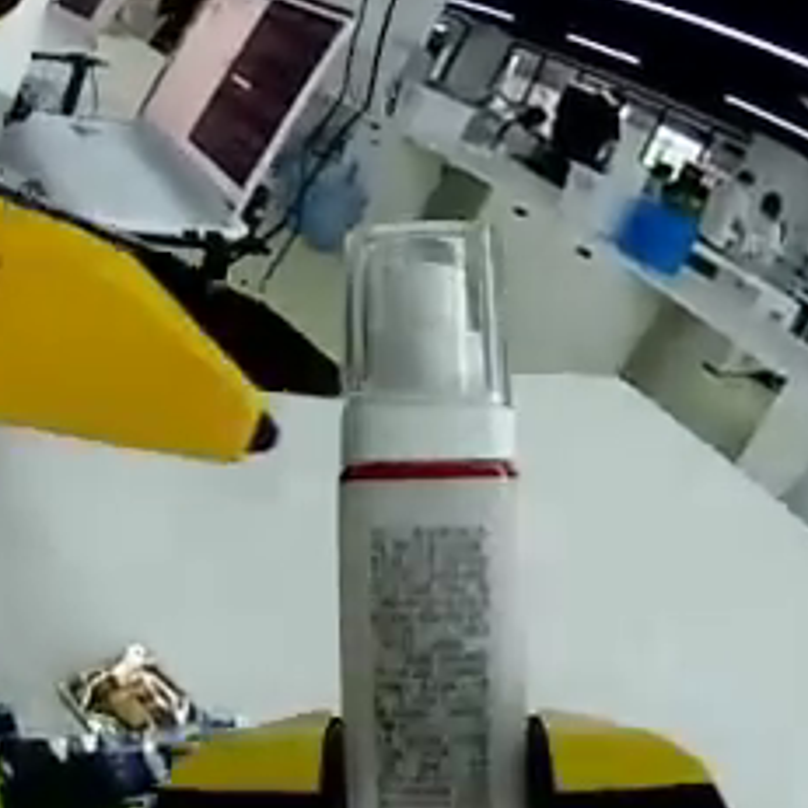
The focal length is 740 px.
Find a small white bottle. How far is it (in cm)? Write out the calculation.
Position in the image: (431, 655)
Edge pixels: (340, 591), (508, 587)
Size in the image = √((508 - 340)² + (591 - 587)²) = 168 px
True size ≈ 2.4 cm
Distance = focal length · true size / size in the image = 740 · 2.4 / 168 = 10.6 cm
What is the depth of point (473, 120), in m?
3.919
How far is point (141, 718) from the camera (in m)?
0.337
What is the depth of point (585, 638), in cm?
57.3
